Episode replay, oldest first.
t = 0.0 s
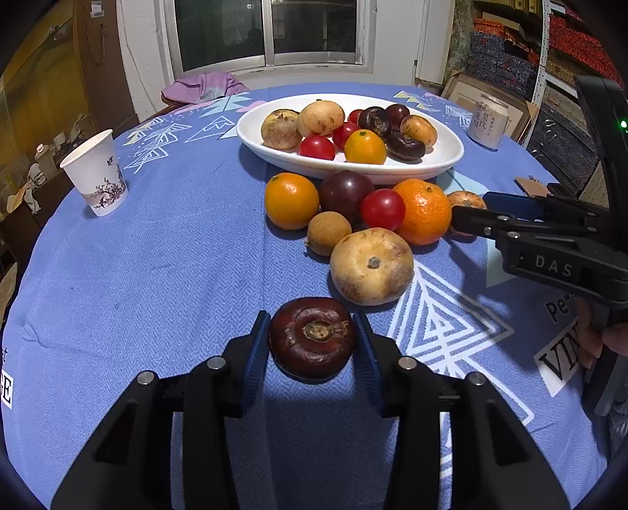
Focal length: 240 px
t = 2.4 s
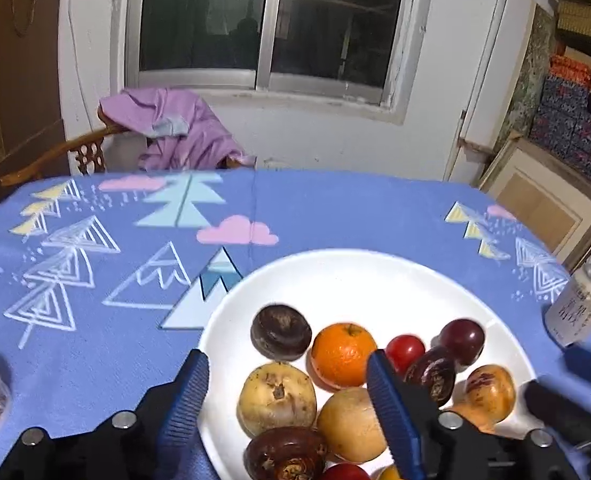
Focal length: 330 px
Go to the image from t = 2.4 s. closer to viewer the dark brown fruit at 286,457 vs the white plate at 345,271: The dark brown fruit.
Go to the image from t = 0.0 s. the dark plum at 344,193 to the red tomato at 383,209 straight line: 2.9 cm.
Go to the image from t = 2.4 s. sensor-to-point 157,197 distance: 39.1 cm.
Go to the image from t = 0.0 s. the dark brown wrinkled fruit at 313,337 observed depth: 10.4 cm.
